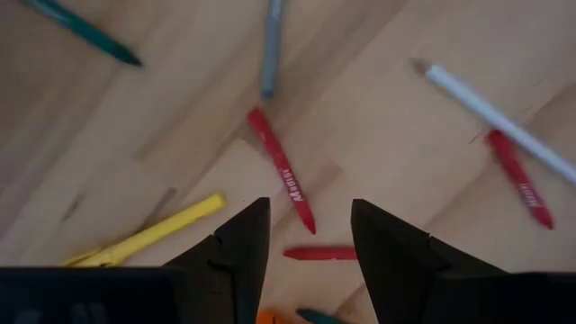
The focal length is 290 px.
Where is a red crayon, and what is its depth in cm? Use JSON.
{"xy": [256, 118], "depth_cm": 16.7}
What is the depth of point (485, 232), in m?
0.204
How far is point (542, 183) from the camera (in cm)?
19.7
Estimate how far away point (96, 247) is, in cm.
18.5
